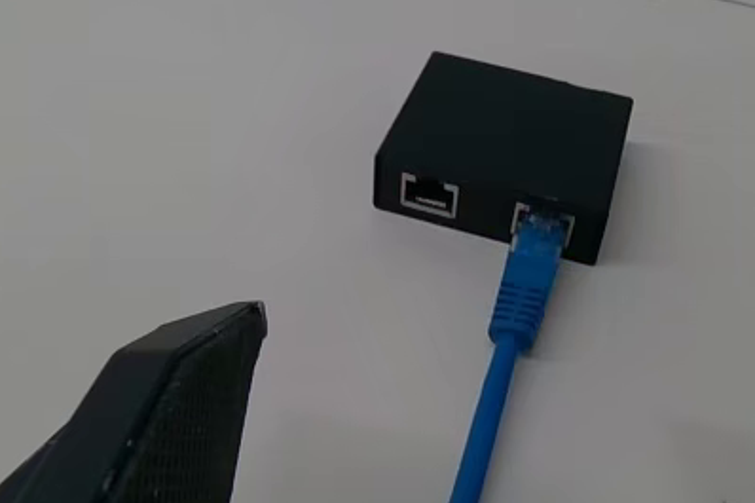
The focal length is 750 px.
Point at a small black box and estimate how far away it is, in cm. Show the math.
Location: (488, 143)
Edges: (393, 127), (614, 182)
Size in the image = √((614 − 393)² + (182 − 127)²) = 228 px
Physical size ≈ 5.2 cm
Depth = focal length × physical size / size in the image = 750 × 5.2 / 228 = 17.1 cm
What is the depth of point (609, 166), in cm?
17.0
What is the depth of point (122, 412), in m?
0.067
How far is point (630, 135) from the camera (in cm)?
20.8
